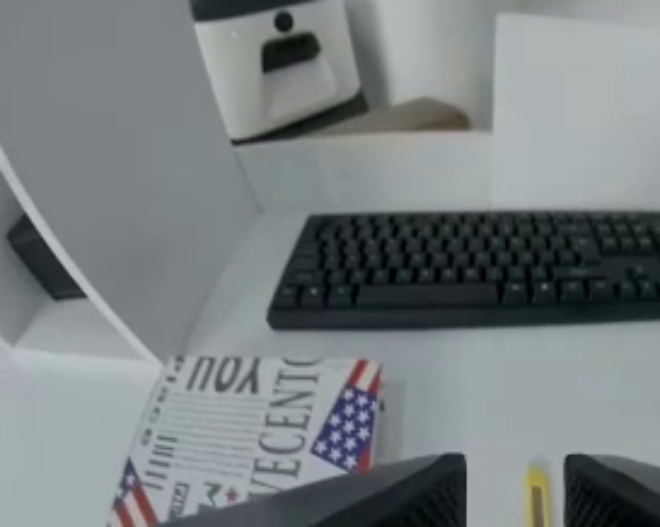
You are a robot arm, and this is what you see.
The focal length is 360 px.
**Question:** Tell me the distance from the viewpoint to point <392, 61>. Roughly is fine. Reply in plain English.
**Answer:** 108cm from the camera.

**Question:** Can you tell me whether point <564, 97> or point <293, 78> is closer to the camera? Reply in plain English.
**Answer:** Point <564, 97> is in front.

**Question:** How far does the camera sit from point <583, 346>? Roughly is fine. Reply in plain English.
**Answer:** I'd say 22cm.

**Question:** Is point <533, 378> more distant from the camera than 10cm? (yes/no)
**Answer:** Yes

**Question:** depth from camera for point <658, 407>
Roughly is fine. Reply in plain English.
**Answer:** The depth is 17cm.

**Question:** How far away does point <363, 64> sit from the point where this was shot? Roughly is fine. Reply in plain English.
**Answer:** Roughly 120cm.

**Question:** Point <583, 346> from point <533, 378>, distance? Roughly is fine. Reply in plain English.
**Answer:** Estimated: 5cm.

